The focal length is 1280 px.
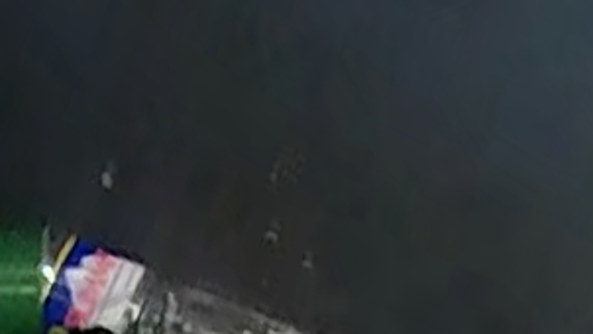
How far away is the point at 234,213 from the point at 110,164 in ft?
0.269

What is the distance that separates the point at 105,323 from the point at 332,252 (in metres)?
0.147

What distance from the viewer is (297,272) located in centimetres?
82.8

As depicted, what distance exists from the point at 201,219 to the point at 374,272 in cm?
11.5

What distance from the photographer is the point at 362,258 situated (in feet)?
2.626

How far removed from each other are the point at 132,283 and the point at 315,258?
4.56 inches

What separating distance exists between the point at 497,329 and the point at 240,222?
18.0 cm

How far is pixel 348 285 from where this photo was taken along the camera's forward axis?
0.823m

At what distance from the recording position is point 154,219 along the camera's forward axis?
82.6 centimetres

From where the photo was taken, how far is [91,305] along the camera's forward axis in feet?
2.528

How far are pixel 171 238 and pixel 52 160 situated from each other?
0.303 ft

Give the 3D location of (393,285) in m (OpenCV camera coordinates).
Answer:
(0.062, 0.076, 0.812)

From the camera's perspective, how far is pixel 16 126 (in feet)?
2.610

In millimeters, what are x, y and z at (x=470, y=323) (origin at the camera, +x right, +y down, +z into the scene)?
(113, 101, 820)

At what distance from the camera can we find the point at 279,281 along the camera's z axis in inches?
33.02

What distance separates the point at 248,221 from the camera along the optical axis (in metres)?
0.805

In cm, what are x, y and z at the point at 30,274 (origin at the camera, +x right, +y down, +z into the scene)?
(-16.0, 6.4, 77.3)

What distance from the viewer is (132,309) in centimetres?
78.7
